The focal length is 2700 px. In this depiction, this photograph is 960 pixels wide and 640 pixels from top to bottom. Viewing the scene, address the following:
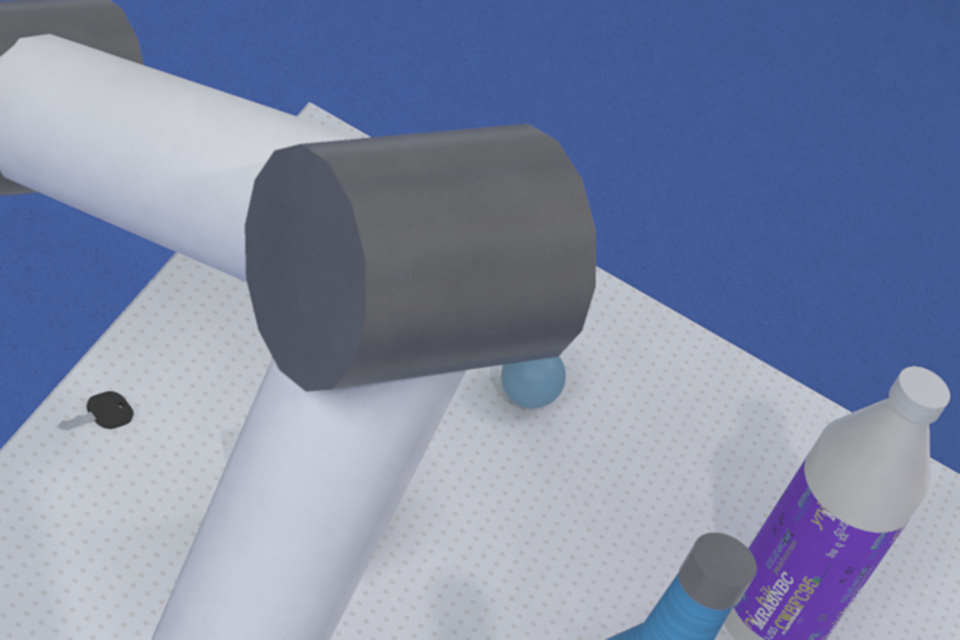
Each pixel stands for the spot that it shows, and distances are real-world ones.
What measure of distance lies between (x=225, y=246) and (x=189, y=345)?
621 millimetres

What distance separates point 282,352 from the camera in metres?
0.927

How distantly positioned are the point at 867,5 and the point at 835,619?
220.3 cm

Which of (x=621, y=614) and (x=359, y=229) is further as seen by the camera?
(x=621, y=614)

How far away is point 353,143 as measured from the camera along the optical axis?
905 mm

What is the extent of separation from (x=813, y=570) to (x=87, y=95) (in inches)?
24.15

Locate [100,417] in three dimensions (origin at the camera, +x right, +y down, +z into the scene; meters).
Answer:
(-0.214, 0.055, 1.527)

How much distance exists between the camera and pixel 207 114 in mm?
1010

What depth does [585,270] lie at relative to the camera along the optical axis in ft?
3.019

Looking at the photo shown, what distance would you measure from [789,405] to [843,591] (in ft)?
0.745

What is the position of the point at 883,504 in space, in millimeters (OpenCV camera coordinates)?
(221, 101, 1479)

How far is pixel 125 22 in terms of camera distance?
116.9cm

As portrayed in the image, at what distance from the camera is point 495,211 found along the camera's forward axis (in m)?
0.902

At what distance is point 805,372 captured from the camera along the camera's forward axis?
3083mm

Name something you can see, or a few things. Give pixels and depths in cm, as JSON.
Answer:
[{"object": "bottle", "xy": [841, 514], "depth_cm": 149.0}]

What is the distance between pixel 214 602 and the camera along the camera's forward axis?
1.029 metres

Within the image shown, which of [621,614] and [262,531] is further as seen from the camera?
[621,614]

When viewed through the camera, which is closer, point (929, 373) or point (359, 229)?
point (359, 229)
